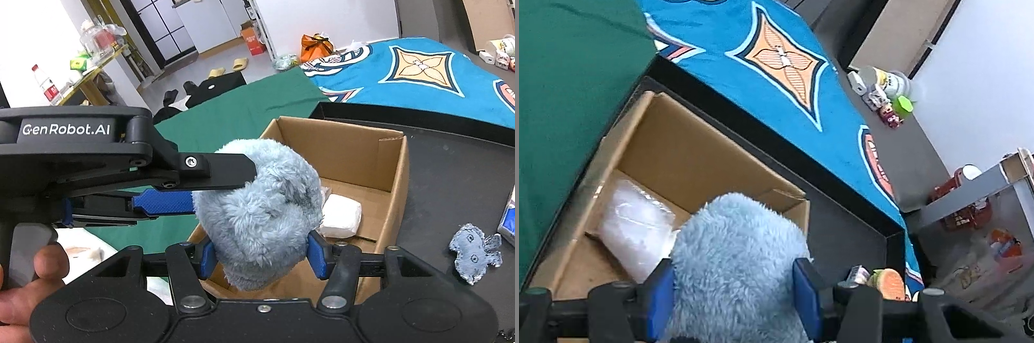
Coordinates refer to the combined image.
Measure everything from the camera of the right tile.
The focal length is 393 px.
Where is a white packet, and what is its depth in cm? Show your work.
Location: (636, 229)
Endpoints: (609, 252), (659, 201)
Span in pixels = √((659 - 609)² + (252 - 201)²) = 71 px
True span ≈ 5.2 cm
Distance = focal length × true span / span in pixels = 393 × 5.2 / 71 = 28.8 cm
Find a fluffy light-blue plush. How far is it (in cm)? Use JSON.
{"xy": [737, 275], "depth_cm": 13.9}
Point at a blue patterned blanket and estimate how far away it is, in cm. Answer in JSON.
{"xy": [766, 49], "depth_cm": 61.8}
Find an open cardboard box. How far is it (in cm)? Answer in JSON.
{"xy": [686, 148], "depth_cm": 30.5}
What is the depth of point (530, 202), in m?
0.285
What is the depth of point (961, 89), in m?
0.981
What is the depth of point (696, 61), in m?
0.501
